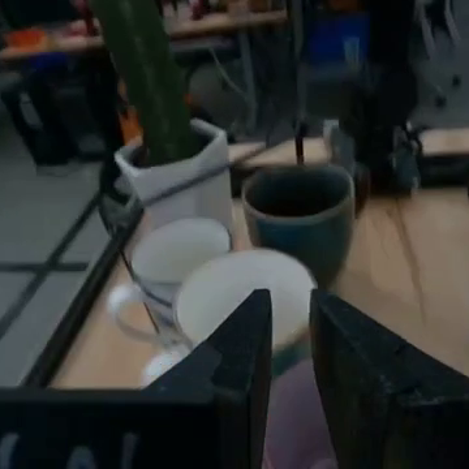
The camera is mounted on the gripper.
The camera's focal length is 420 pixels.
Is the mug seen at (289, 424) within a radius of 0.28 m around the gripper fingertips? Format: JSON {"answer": true}
